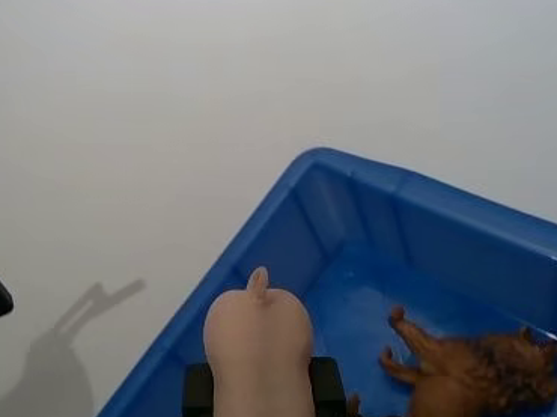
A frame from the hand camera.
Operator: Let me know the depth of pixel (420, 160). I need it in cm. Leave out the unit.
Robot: 35.4
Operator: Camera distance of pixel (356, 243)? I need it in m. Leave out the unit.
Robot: 0.324
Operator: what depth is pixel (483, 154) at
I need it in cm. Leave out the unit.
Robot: 34.4
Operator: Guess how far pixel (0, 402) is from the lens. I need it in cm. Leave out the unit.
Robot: 34.6
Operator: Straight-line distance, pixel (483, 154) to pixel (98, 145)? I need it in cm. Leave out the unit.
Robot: 27.7
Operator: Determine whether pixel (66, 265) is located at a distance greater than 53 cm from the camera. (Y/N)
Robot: N
